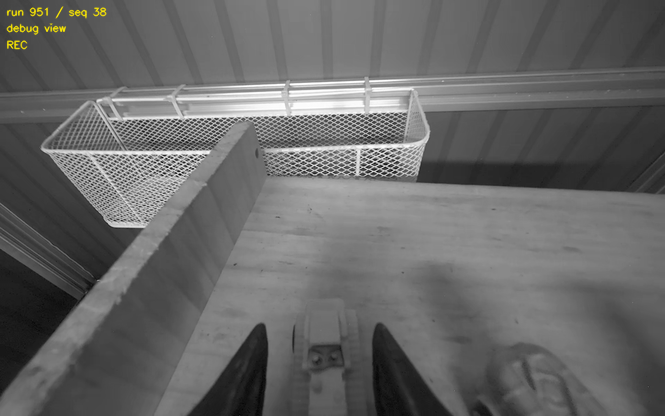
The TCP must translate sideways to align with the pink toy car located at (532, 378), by 7.0 centimeters to the right.
